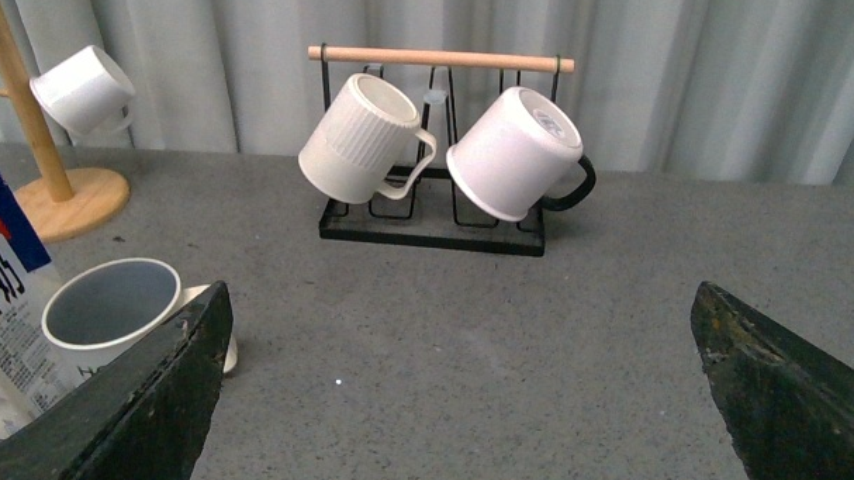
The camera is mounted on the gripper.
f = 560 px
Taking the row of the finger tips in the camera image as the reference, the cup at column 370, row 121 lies above it.
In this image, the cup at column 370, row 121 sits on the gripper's left.
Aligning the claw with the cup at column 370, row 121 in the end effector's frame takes 0.04 m left and 0.13 m down.
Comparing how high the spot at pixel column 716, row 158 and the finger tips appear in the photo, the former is higher.
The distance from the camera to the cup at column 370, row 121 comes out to 0.48 m.
